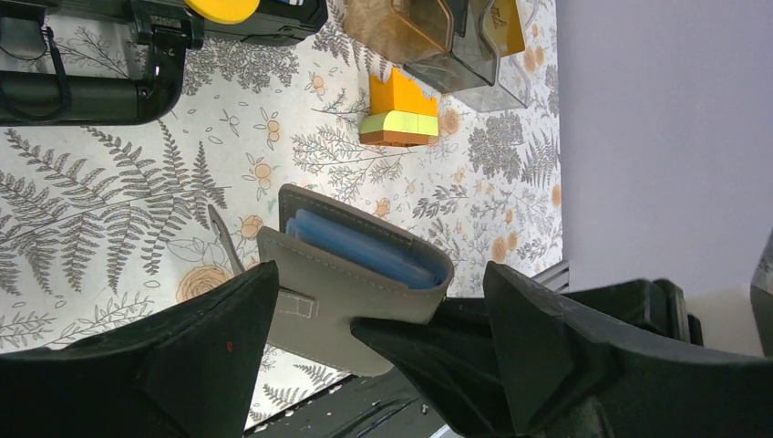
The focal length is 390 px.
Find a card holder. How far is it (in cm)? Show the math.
Pixel: (334, 291)
Opposite edges: (260, 253), (423, 322)
Span in the image = √((423 - 260)² + (322 - 253)²) = 177 px
Real span ≈ 7.5 cm
Depth = focal length × real span / span in the image = 390 × 7.5 / 177 = 16.5 cm
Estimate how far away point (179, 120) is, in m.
0.259
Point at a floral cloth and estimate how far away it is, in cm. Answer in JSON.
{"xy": [111, 250], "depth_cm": 23.5}
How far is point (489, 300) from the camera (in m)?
0.147
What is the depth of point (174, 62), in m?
0.224
